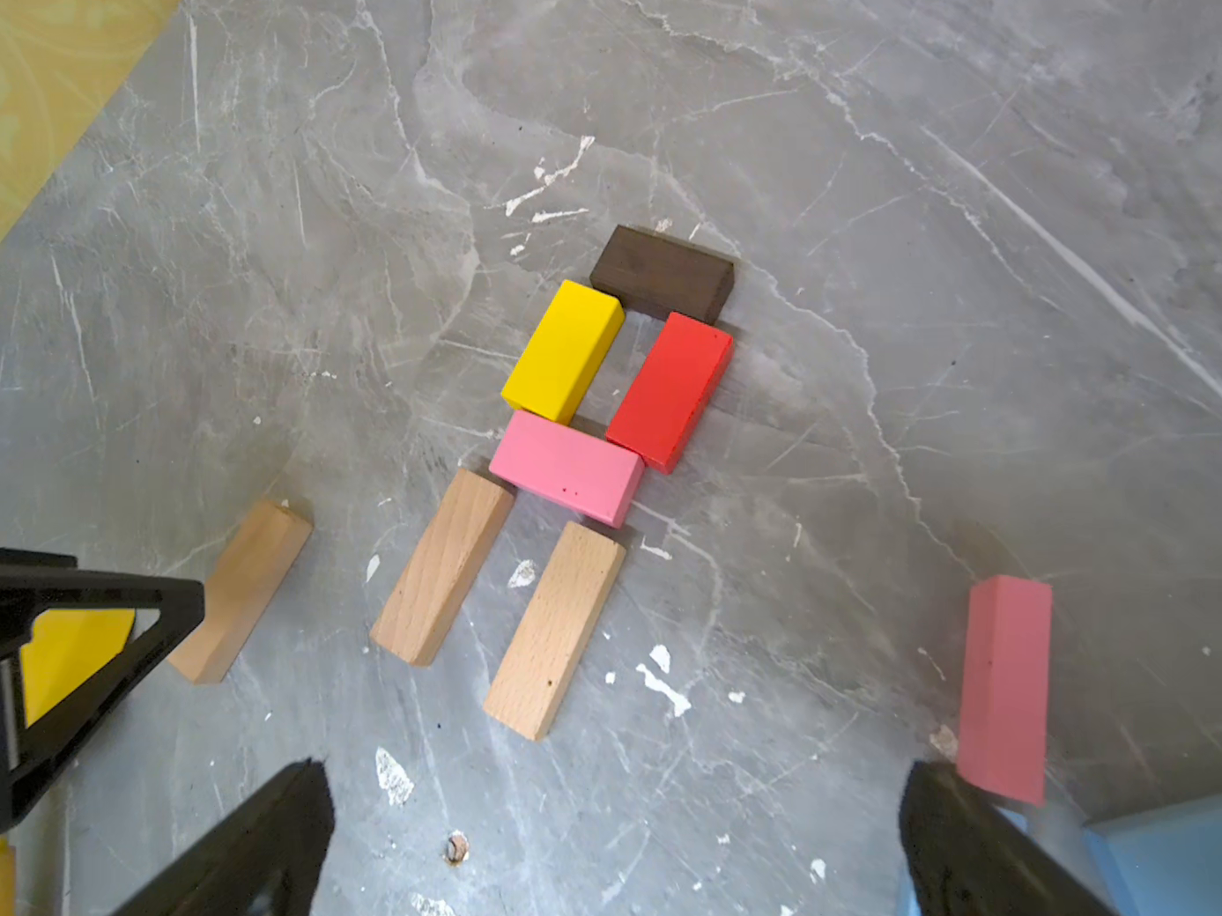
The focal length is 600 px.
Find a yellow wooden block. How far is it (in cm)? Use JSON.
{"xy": [570, 341], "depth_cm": 26.5}
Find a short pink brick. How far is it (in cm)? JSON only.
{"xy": [1004, 675], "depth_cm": 18.0}
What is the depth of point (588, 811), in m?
0.218
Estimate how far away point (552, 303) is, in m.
0.272
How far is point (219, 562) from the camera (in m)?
0.268
